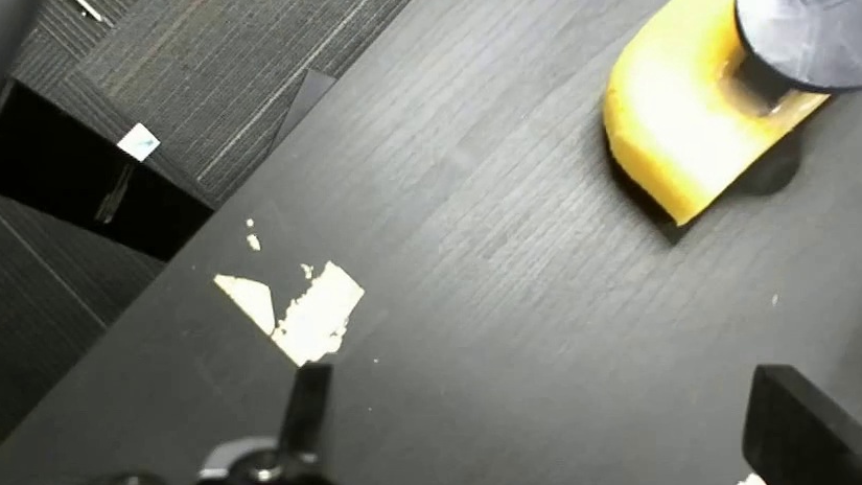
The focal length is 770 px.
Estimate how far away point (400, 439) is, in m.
0.369
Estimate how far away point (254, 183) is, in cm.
39.4
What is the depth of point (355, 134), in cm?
39.1
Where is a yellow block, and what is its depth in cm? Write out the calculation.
Position in the image: (693, 129)
Edge pixels: (662, 8), (780, 138)
Size in the image = √((780 - 662)² + (138 - 8)²) = 176 px
True size ≈ 7.8 cm
Depth = focal length × true size / size in the image = 770 × 7.8 / 176 = 34.1 cm
